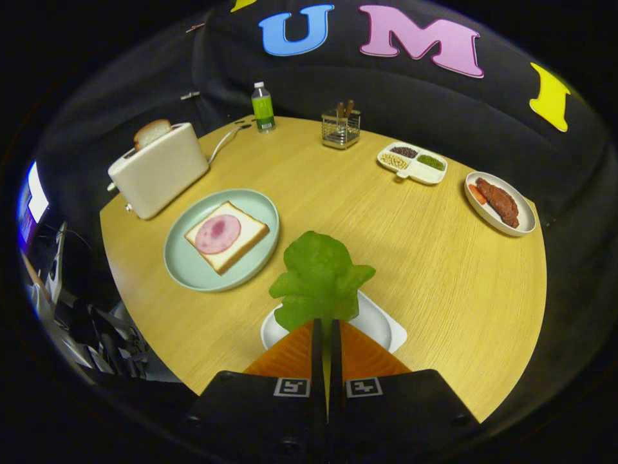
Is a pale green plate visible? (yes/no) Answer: Yes.
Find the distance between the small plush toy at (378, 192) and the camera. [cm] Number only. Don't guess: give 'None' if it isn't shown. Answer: None
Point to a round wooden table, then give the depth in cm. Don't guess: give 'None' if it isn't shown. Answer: (440, 277), 24.6 cm
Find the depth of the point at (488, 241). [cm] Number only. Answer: 26.9
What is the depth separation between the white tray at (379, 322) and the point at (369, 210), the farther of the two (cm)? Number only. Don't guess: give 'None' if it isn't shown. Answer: 14.7
